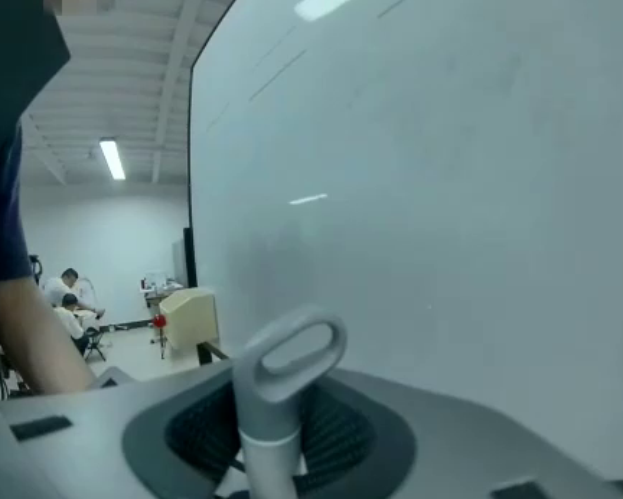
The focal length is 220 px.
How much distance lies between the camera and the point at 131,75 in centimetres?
129.7

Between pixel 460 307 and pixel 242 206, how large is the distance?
11.58 inches

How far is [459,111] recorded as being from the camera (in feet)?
0.423

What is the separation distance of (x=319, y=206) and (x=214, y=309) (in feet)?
1.133

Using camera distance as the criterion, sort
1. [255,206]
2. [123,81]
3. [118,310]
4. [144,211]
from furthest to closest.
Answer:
[144,211] > [118,310] > [123,81] > [255,206]

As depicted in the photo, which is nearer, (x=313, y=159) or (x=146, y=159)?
(x=313, y=159)

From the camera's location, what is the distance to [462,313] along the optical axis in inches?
5.51

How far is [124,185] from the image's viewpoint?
3.063 m

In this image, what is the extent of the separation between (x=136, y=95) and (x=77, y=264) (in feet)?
9.948

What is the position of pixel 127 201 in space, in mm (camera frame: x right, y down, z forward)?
(-3356, -908, 3097)

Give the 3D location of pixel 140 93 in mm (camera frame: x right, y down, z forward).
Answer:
(-1740, -1691, 1555)

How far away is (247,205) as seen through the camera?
308mm

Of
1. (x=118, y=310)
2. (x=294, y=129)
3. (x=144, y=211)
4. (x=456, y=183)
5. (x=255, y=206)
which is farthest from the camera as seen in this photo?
(x=144, y=211)

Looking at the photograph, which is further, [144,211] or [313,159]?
[144,211]

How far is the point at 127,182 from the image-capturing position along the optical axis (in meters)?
3.101

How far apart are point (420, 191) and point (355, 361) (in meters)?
0.162

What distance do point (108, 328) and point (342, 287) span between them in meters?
4.434

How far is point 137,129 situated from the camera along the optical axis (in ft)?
6.832

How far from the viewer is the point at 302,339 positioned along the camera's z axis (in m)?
0.248

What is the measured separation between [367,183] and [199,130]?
0.472 metres

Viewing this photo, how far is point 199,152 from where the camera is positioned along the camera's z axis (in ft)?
1.447

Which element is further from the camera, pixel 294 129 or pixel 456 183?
pixel 294 129

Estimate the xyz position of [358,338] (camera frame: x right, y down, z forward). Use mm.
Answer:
(45, 83, 198)
